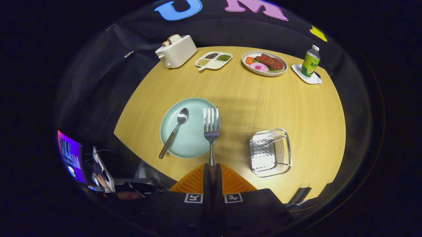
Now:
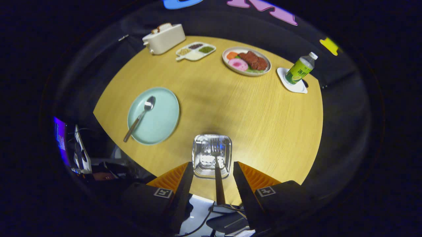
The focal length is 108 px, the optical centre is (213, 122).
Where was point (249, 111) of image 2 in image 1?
[284, 108]
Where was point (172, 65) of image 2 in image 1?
[195, 76]
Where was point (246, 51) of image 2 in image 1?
[259, 54]
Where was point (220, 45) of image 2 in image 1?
[233, 52]
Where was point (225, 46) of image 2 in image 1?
[239, 53]
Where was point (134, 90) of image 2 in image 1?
[159, 104]
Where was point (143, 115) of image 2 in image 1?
[178, 128]
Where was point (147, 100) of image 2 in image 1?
[180, 112]
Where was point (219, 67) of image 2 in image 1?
[243, 73]
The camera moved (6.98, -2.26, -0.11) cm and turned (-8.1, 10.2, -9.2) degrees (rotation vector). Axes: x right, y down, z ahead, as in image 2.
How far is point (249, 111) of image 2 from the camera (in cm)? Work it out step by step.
Match in image 1: (284, 108)
Lens distortion: too large to triangulate
Depth by eye ≈ 31.8 cm
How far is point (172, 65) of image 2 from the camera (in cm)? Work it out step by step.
Match in image 1: (195, 76)
Lens distortion: too large to triangulate
Depth by eye ≈ 38.6 cm
